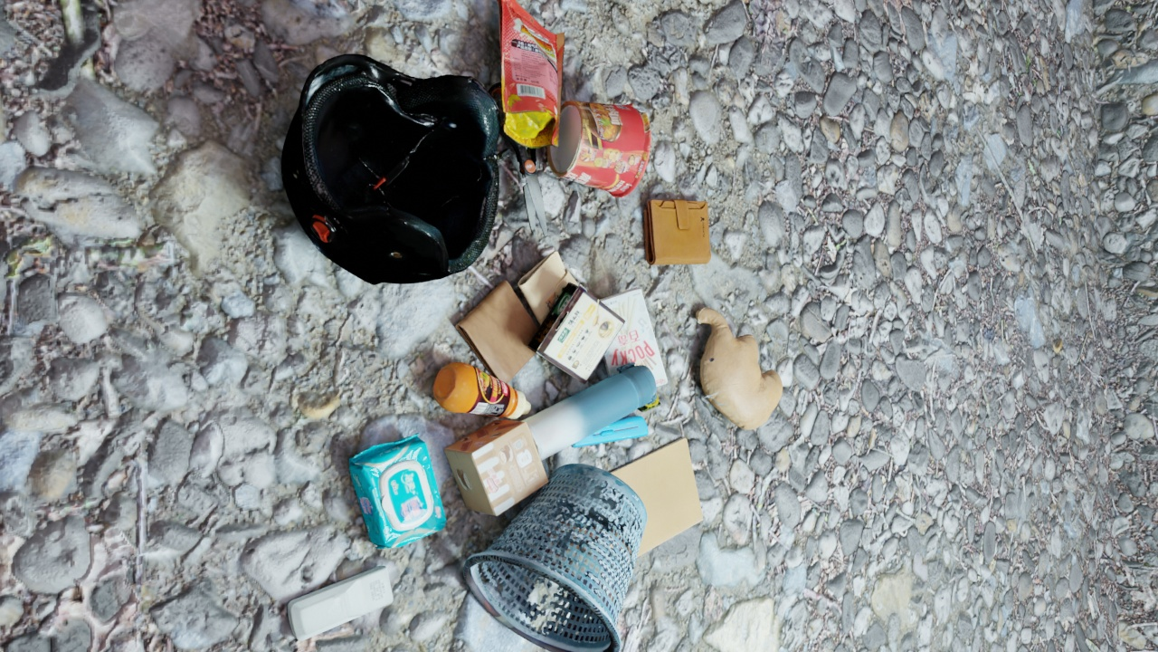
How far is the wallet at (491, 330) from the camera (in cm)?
116.3
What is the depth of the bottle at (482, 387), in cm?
112.4
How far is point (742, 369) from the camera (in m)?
1.36
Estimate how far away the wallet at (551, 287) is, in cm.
119.9
